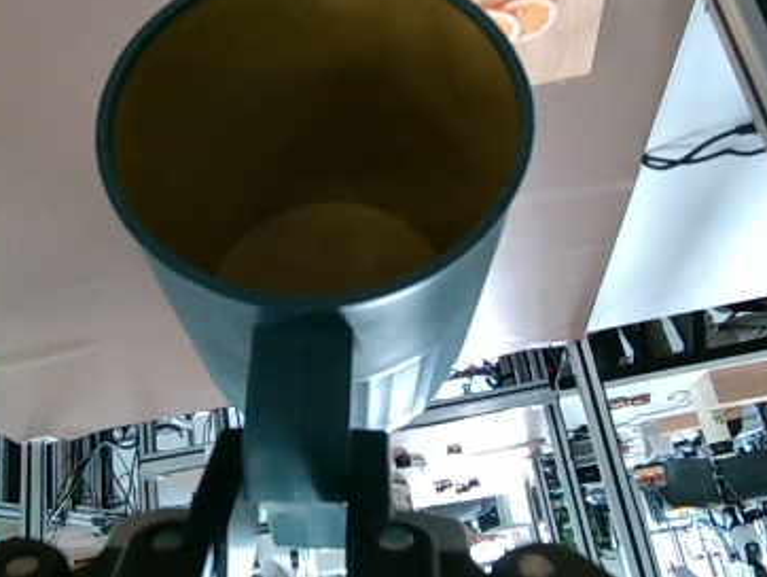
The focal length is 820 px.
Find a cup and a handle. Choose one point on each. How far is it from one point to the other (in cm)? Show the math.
Cup: at (314, 166), depth ~ 22.9 cm
Handle: at (299, 389), depth ~ 13.8 cm
Offset across the image ~ 4.1 cm
Depth offset = 22.9 - 13.8 = 9.1 cm
Total distance = sqrt(offset across the image**2 + depth offset**2) = sqrt(4.1**2 + 9.1**2) = 10.0 cm
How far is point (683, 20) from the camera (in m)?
0.718
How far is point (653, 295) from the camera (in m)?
1.508
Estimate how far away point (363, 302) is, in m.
0.135
